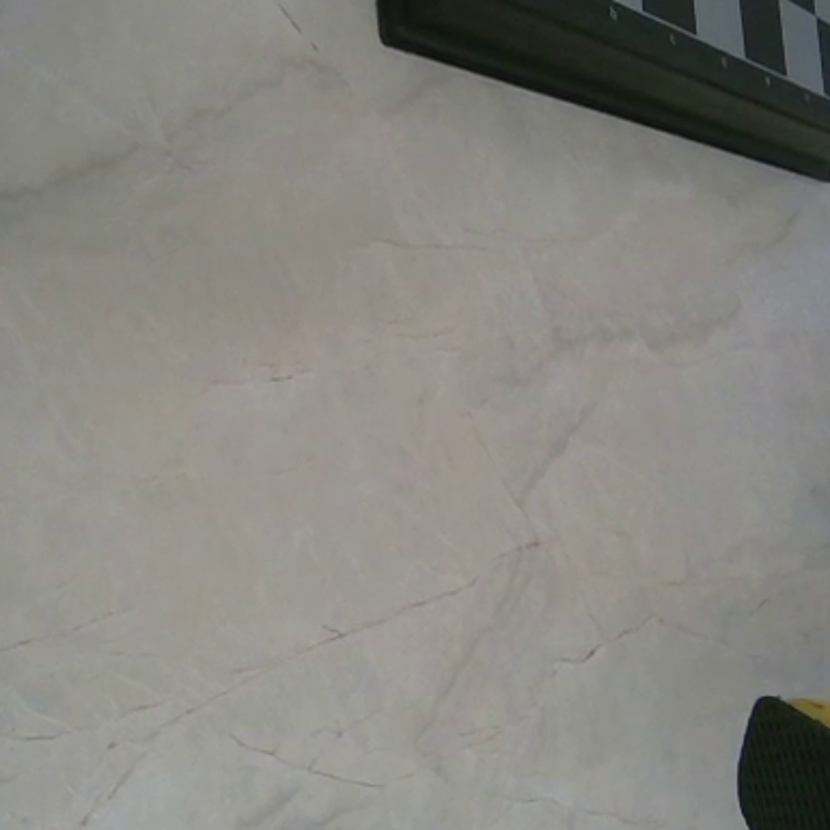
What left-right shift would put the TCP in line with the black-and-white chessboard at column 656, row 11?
5.1 inches right

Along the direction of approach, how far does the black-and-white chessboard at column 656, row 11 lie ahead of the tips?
11.6 inches

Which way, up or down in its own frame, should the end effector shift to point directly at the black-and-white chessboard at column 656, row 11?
up

